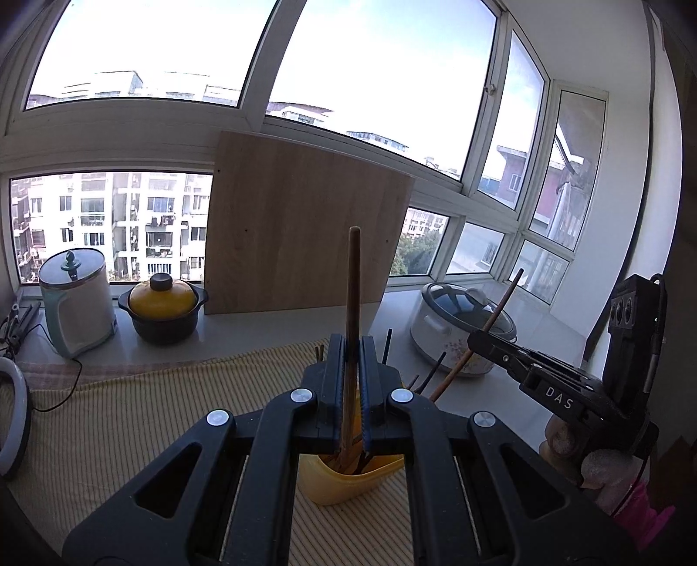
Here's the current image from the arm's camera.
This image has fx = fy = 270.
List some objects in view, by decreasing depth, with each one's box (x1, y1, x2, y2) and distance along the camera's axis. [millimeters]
- wooden board: [205, 132, 414, 313], 587 mm
- white slow cooker: [410, 283, 517, 375], 566 mm
- black pot with yellow lid: [118, 273, 208, 345], 409 mm
- yellow plastic container: [297, 392, 404, 505], 218 mm

